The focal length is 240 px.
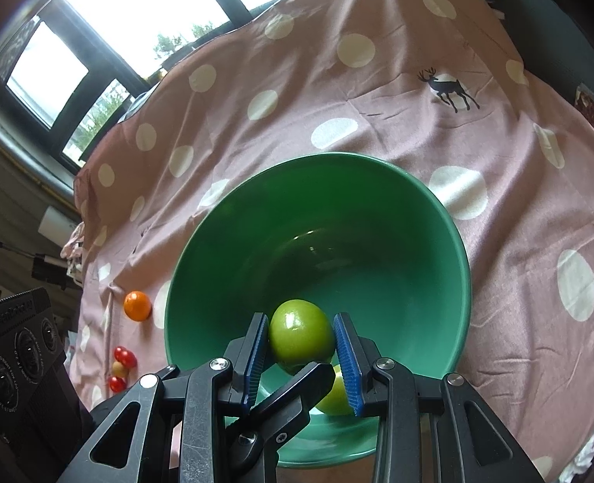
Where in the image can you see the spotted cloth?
(515, 209)

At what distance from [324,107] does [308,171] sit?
233 millimetres

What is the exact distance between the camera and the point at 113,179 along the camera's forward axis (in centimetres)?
51.3

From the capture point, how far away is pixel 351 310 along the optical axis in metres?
0.18

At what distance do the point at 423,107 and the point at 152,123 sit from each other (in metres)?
0.56

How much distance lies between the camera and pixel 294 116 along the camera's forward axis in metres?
0.36

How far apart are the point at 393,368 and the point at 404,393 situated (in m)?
0.01

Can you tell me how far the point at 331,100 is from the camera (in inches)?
13.54

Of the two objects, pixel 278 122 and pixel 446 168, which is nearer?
pixel 446 168

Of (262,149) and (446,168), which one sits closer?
(446,168)

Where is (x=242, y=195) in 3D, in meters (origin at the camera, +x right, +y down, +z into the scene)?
(-0.047, -0.040, 0.200)

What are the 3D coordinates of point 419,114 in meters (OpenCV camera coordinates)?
(0.164, -0.175, 0.262)

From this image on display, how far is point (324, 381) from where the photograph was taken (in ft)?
0.29

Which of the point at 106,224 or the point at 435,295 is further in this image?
the point at 106,224

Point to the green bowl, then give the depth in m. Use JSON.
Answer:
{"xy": [340, 209], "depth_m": 0.196}

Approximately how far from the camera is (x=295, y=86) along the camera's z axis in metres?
0.37

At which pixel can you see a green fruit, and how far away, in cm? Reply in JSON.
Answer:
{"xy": [301, 337], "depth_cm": 10.3}

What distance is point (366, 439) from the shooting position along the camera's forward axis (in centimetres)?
7.9

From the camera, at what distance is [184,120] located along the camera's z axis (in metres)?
0.43

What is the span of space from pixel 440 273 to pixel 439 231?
0.03m
